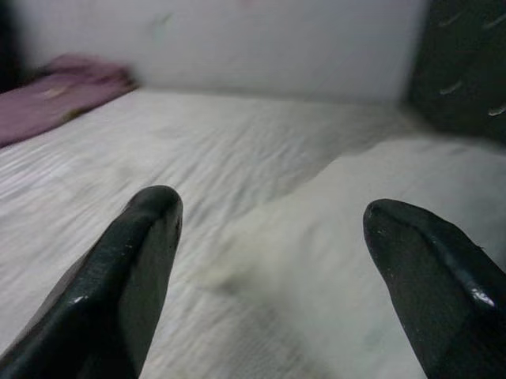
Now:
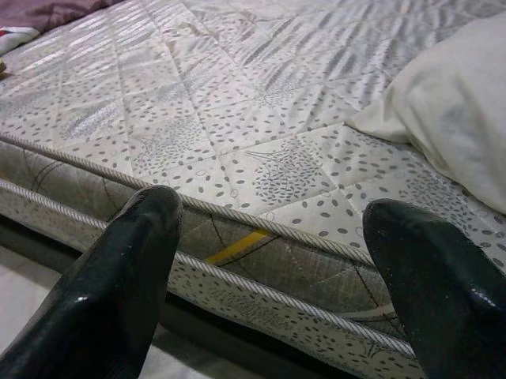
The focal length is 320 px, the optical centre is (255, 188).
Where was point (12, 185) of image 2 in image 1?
out of view
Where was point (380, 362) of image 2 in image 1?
out of view
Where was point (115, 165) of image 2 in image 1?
out of view
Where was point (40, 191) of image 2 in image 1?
out of view
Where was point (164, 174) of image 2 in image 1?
hidden
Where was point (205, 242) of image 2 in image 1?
out of view
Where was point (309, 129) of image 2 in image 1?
hidden
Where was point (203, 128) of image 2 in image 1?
hidden
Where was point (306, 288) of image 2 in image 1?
out of view
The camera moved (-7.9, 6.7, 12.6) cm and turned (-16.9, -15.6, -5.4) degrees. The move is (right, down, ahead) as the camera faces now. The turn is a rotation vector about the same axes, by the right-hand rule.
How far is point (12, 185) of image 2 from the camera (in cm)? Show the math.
Same point in image 1: out of view, so can't triangulate
Depth by eye ≈ 46.8 cm
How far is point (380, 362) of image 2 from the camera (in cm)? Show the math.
Same point in image 1: out of view, so can't triangulate
Depth by eye ≈ 32.7 cm
